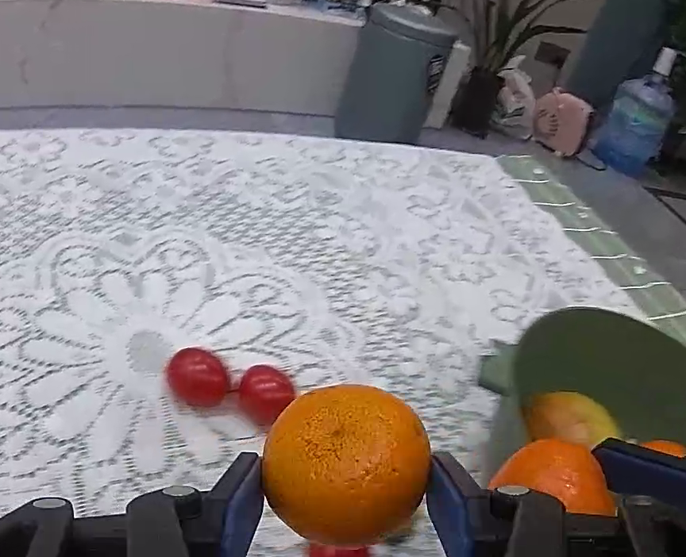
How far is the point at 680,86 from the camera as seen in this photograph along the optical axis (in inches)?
88.06

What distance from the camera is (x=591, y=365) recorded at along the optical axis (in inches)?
13.44

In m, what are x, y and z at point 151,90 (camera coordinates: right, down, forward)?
(-0.514, -0.512, 1.489)

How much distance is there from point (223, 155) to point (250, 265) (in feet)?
0.539

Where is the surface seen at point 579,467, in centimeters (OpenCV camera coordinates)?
(7.1, 5.5, 16.0)

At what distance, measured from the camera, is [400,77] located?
1519 millimetres

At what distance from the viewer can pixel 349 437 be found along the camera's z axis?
0.448 ft

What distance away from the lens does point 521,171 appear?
2.358ft

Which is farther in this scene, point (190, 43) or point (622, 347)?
point (190, 43)

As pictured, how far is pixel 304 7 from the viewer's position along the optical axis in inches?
62.98

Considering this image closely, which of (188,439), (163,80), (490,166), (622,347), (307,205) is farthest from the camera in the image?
(163,80)

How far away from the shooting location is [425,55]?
1.479 metres

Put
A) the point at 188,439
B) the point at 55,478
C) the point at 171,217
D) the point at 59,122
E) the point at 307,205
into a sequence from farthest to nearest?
the point at 59,122, the point at 307,205, the point at 171,217, the point at 188,439, the point at 55,478

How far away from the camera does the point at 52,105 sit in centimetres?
138.7

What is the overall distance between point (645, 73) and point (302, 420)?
2.882 metres

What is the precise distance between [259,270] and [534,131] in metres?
2.030

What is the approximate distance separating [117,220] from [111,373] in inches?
5.86

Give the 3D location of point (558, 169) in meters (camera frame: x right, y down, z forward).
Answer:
(0.793, -0.413, 2.074)

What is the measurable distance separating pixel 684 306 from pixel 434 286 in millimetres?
319

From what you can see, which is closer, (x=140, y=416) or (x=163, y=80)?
(x=140, y=416)

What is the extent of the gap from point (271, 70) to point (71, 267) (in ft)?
4.475

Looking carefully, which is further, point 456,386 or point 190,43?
point 190,43

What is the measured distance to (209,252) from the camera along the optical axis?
41.2cm
